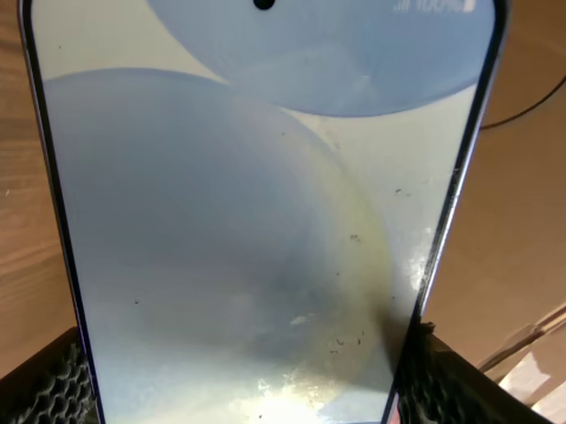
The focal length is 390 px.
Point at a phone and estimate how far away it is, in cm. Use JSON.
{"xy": [259, 123], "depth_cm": 6.7}
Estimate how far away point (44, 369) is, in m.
0.067
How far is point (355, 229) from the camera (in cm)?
7.5
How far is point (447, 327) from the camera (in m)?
0.813
